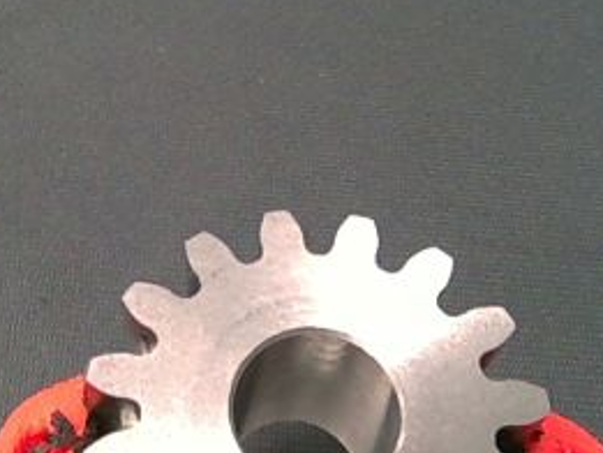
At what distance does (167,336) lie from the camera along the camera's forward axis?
86mm

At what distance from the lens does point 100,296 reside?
0.151m

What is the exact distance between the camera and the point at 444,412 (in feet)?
0.275

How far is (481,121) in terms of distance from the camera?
6.99 inches

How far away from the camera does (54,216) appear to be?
0.517 feet

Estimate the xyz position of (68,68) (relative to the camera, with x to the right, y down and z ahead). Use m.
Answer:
(-0.046, -0.031, 0.174)

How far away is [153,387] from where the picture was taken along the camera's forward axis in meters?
0.083

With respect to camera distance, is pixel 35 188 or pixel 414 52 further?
pixel 414 52

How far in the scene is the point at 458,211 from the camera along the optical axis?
0.167 metres

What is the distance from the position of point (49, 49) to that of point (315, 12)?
0.055 m

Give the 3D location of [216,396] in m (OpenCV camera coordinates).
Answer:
(-0.008, 0.015, 0.082)

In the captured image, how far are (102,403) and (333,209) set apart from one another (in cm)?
8.7

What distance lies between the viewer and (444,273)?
92 millimetres

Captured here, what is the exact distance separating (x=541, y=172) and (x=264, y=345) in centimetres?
10.2

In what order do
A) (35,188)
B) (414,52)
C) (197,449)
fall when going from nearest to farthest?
1. (197,449)
2. (35,188)
3. (414,52)

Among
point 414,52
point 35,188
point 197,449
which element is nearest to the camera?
point 197,449

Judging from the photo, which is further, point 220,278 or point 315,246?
point 315,246

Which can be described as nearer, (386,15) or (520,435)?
(520,435)

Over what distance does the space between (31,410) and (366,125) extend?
0.106 meters

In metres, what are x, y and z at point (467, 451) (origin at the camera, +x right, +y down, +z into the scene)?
(0.014, 0.020, 0.082)

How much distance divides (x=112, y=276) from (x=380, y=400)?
0.255ft

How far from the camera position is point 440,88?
18.0cm

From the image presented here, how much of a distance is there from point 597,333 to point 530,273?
1.5 cm
